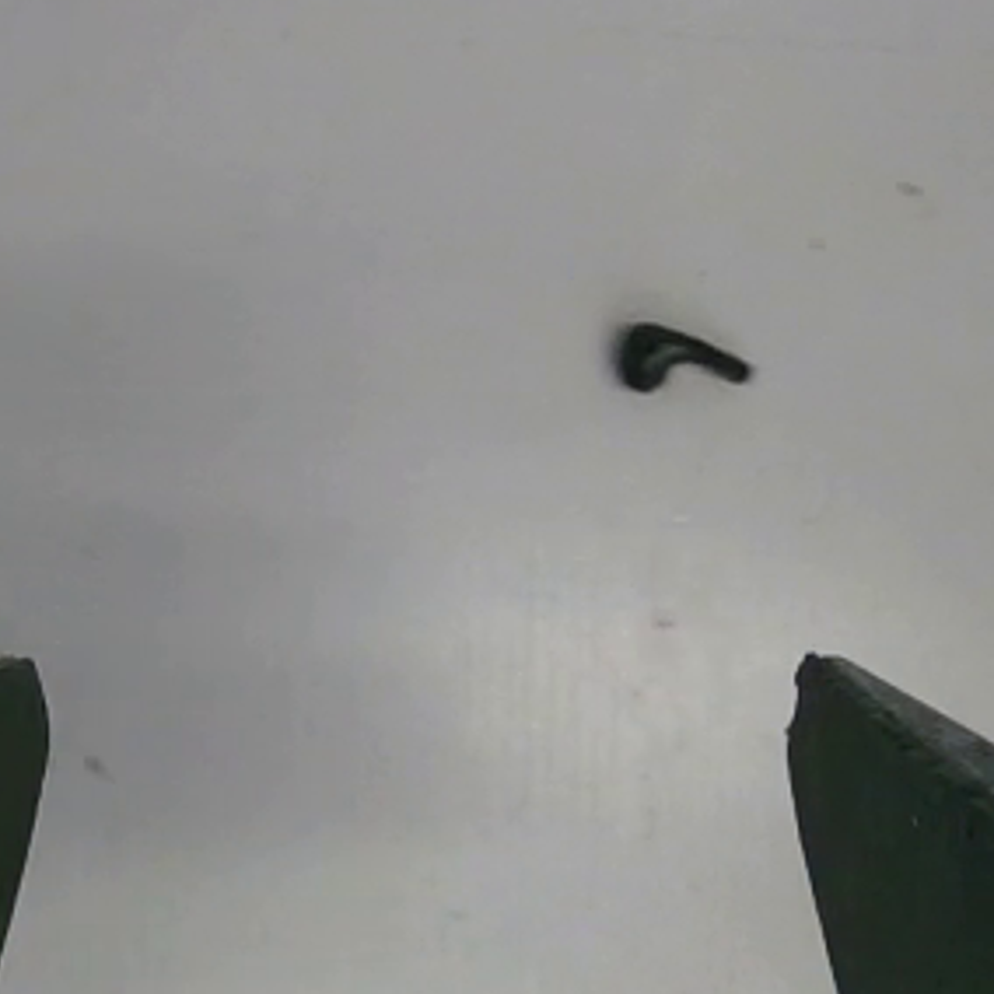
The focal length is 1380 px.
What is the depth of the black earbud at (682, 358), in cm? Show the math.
Real size ≈ 3.0 cm
Edge pixels: (614, 358), (740, 358)
Size in pixels = 740 - 614 = 126 px
Depth = focal length * real size / size in pixels = 1380 * 3.0 / 126 = 32.9 cm
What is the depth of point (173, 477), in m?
0.312
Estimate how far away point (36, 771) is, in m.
0.148
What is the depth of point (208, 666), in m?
0.311
